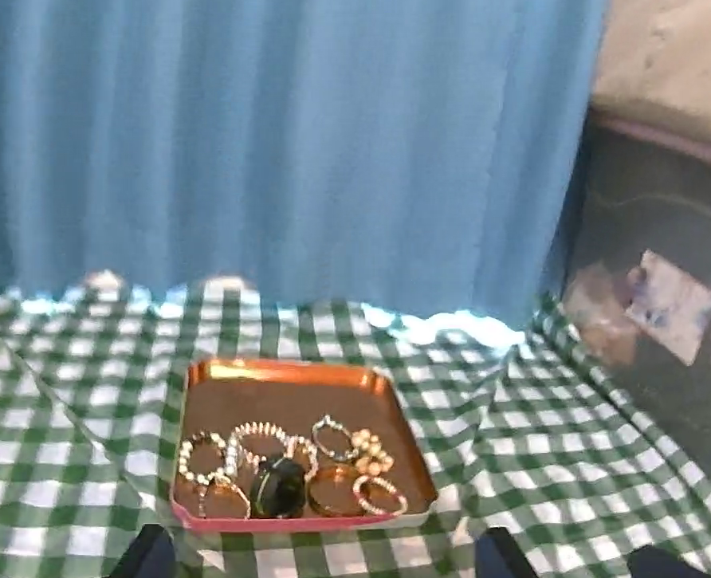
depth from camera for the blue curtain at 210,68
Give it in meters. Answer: Its depth is about 0.635 m.
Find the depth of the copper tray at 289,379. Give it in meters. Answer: Depth: 0.606 m.
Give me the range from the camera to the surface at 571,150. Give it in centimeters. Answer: It's roughly 70.2 cm from the lens.
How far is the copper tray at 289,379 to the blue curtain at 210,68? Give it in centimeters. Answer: I'd say 45.5 cm.
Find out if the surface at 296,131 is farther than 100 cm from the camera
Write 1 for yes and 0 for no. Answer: 0
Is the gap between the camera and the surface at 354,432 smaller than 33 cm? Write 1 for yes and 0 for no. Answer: 0
